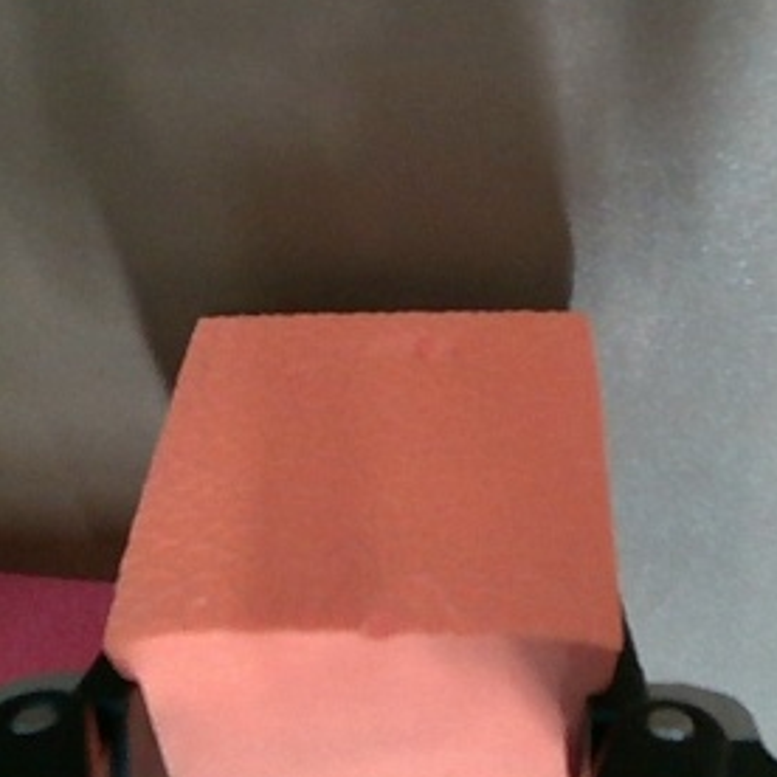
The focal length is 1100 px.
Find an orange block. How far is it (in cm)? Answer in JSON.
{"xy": [367, 620], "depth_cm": 12.1}
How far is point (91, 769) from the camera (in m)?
0.104
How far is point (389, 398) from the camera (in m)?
0.148
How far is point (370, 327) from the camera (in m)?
0.160
